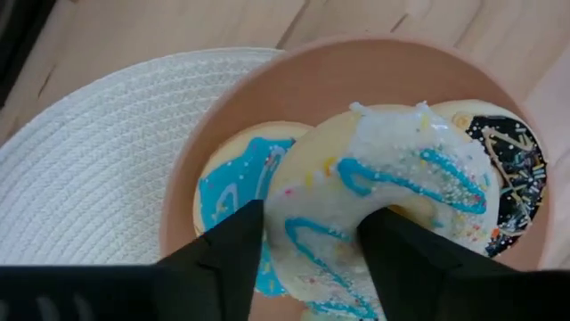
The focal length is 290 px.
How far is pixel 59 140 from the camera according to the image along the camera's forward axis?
13.8cm

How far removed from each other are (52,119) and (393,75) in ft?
0.528

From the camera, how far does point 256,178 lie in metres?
0.112

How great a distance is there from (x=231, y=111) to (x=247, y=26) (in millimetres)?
46

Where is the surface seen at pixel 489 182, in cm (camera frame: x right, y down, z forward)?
(6.3, 0.6, 9.0)

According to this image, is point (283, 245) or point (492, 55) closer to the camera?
point (283, 245)

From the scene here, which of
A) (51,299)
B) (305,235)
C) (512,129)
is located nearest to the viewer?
(51,299)

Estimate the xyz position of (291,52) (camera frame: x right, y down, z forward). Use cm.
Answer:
(0.2, -4.9, 12.5)

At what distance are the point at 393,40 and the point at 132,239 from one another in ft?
0.529

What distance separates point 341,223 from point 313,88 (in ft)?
0.223

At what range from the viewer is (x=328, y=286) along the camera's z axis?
0.326 ft

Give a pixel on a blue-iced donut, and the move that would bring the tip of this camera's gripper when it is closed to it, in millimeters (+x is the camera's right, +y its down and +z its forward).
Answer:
(233, 182), offset (-31, -12, 4)

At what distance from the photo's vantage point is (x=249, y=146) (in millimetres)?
113

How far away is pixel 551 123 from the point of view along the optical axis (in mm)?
161

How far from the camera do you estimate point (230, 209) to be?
114mm

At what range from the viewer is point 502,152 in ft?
0.389

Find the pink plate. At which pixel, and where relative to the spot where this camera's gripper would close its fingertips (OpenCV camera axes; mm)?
[357,76], offset (22, -59, 23)

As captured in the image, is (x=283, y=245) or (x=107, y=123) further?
(x=107, y=123)

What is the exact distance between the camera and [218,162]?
0.376ft
